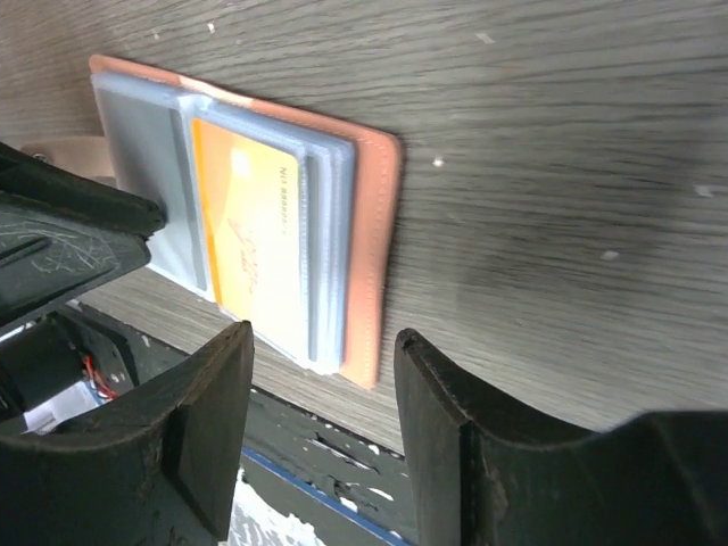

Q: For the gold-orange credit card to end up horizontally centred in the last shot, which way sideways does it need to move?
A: Right.
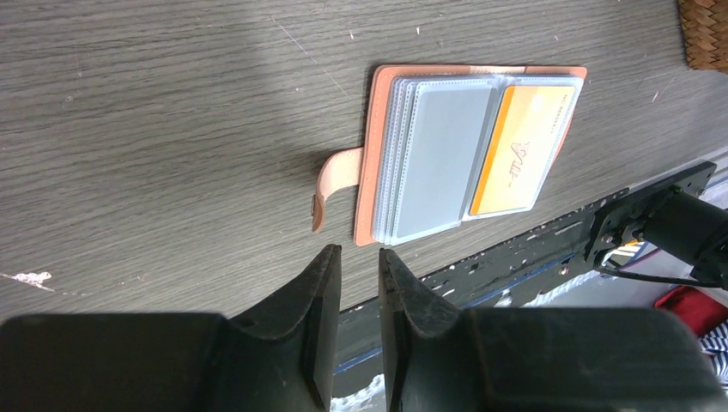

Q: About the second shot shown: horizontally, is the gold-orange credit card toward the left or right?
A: Right.
